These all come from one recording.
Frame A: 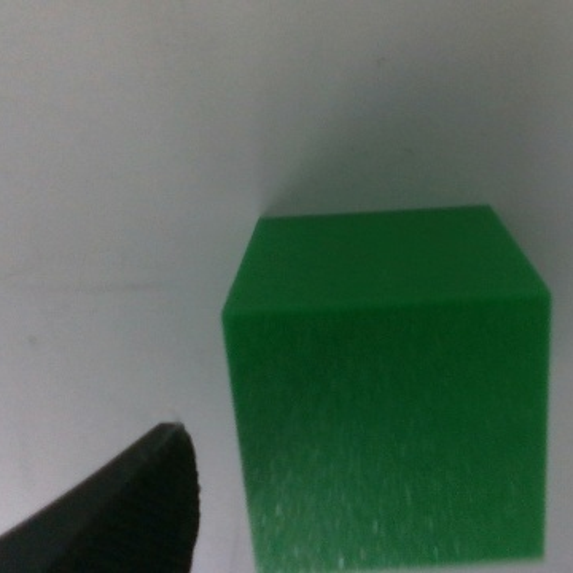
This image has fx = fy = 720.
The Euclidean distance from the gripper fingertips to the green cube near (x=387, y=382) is 24 mm.
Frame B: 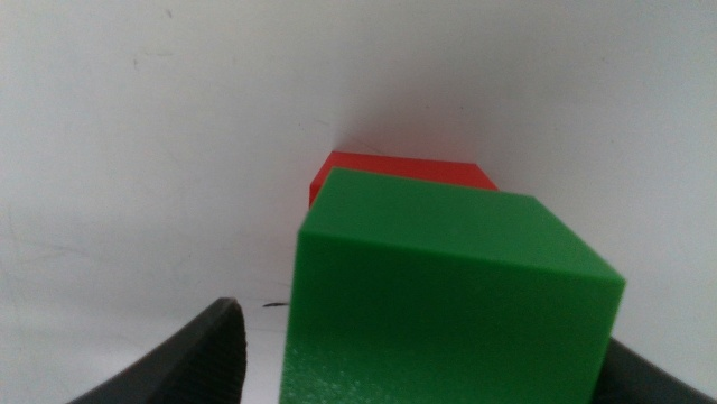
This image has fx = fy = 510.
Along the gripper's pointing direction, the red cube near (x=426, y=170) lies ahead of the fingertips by 50 mm.
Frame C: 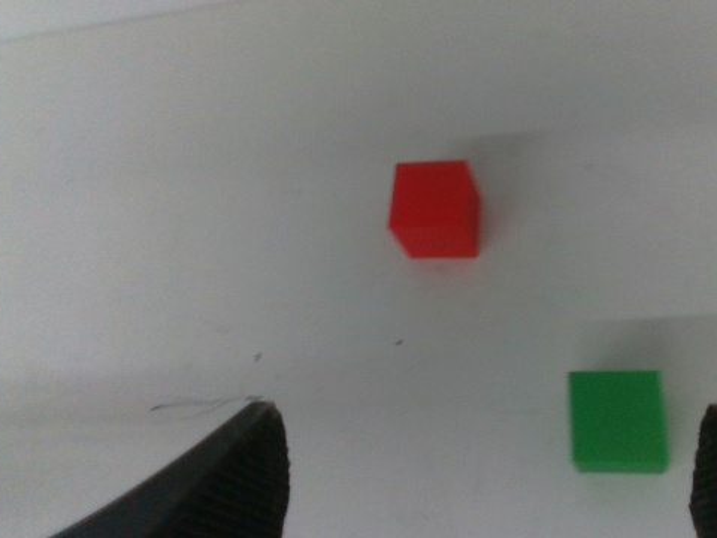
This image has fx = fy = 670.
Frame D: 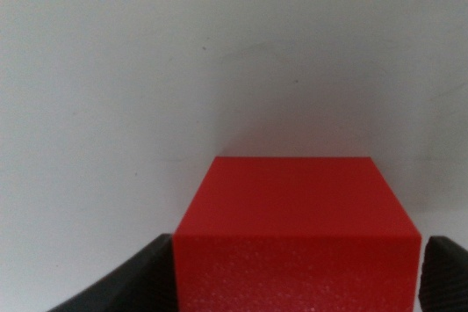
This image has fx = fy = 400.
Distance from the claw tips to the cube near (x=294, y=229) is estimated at 41 mm.
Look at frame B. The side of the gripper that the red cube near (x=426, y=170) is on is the right.
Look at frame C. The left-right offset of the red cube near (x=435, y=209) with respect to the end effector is 19 mm left.
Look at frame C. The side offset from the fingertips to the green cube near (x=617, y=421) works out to 79 mm right.
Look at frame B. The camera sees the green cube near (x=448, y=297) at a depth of 71 mm.
